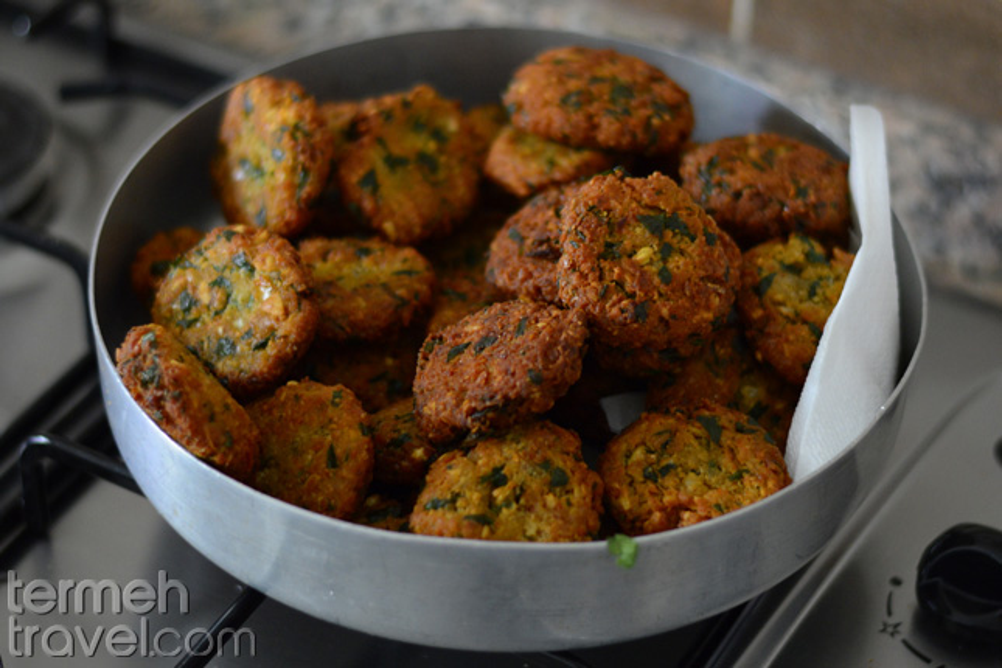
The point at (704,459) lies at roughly 524 millimetres from the camera.
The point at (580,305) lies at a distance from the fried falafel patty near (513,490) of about 66 millimetres.
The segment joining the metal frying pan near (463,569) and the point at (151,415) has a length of 114 millimetres.
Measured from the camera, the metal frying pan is 459 millimetres away.
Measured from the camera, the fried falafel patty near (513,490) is 500 millimetres away.
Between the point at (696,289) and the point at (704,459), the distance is 57 millimetres.
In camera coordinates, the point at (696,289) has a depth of 527 millimetres.
